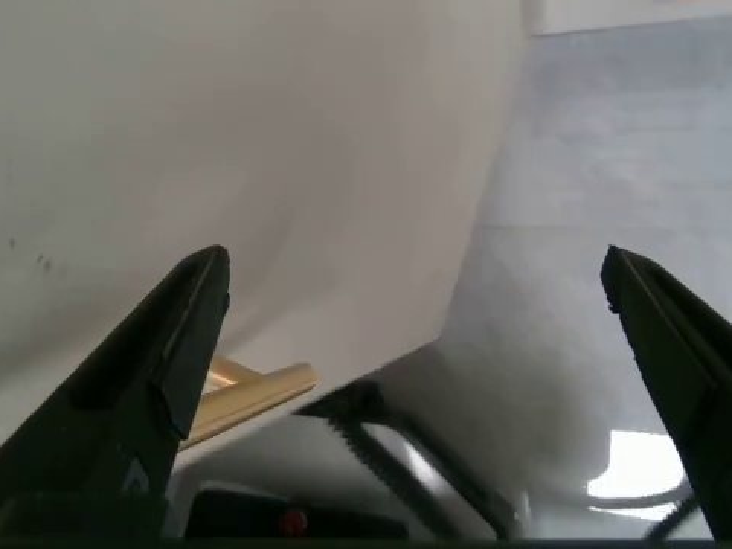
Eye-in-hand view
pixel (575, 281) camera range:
25.6 inches
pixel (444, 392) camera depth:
28.8 inches
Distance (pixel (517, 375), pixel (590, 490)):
7.2 inches
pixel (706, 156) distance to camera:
23.5 inches
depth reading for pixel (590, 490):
26.6 inches
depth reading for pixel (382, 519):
20.5 inches
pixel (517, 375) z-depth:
27.3 inches
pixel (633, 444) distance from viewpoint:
25.6 inches
